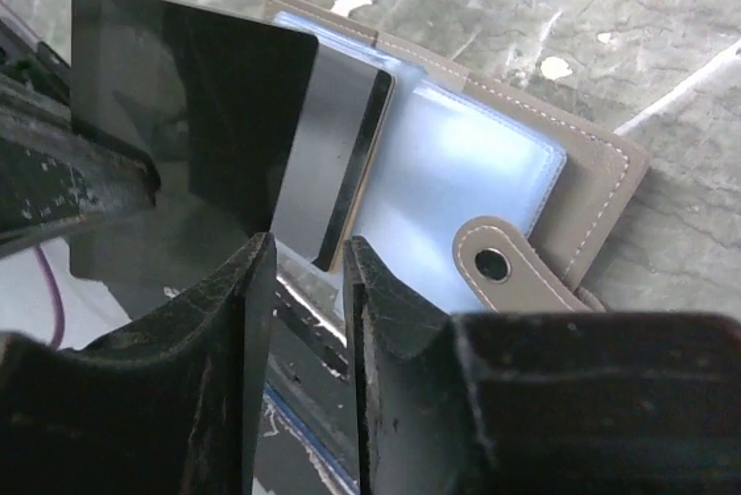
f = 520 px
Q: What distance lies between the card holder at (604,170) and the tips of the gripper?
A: around 83 mm
